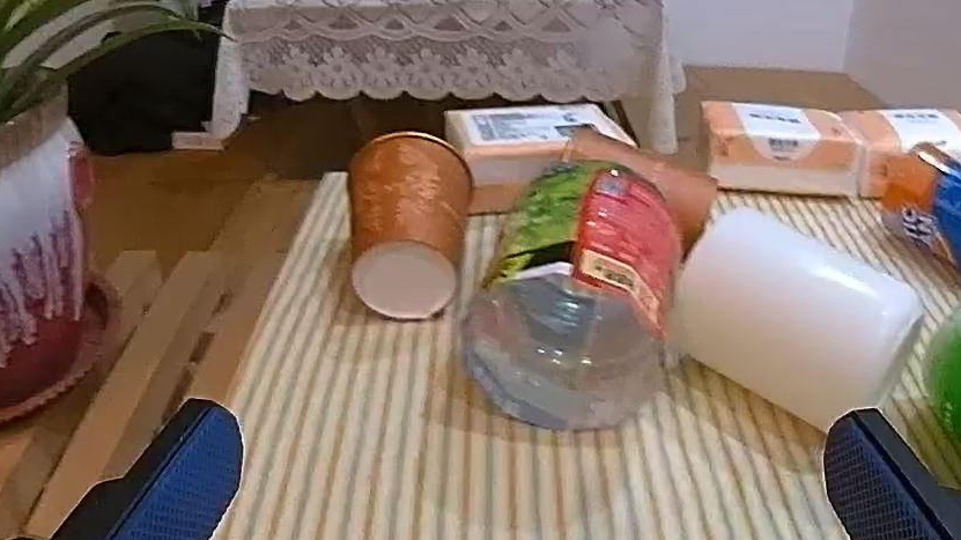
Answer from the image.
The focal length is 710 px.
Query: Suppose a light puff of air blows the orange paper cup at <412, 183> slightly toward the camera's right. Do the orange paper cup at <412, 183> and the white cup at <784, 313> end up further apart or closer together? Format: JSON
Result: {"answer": "closer together"}
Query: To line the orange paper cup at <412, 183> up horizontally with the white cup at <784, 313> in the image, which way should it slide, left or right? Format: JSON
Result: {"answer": "right"}
